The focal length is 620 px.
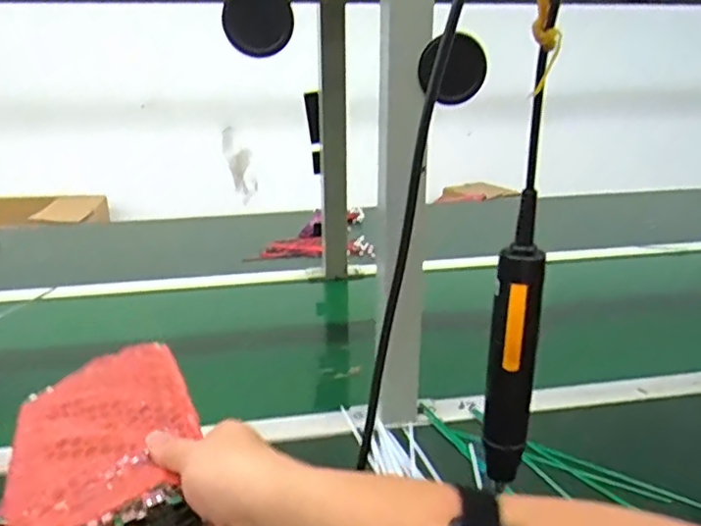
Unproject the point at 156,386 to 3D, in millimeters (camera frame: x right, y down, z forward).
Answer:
(-154, 98, 493)

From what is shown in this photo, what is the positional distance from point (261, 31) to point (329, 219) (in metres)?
0.542

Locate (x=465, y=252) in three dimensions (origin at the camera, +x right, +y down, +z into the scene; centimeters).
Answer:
(22.5, -2.0, 121.9)

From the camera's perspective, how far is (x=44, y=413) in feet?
1.661

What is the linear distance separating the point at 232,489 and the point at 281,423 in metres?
0.332

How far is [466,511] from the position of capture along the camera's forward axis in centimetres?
31.6

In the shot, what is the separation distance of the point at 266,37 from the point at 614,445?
1.825 feet

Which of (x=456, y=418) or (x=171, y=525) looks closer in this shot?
(x=171, y=525)

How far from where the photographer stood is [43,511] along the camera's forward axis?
39.2cm

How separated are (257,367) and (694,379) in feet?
1.916

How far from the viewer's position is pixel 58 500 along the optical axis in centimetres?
39.7

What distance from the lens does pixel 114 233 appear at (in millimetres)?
1420

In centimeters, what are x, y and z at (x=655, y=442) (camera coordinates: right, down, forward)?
(33.2, 19.5, 67.6)

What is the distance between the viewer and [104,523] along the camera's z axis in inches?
15.08

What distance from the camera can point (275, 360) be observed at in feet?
3.045

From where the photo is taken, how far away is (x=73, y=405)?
50.4 centimetres

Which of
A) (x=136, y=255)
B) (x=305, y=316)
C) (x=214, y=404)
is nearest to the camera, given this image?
(x=214, y=404)

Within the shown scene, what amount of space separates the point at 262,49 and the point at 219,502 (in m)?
0.394

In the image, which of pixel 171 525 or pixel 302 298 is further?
pixel 302 298

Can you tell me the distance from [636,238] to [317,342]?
1239 millimetres

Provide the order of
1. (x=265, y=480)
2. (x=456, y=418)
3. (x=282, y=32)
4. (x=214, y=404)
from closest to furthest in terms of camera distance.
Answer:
(x=265, y=480), (x=282, y=32), (x=456, y=418), (x=214, y=404)

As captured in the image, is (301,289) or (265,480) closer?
(265,480)

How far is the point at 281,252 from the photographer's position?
1.246 metres
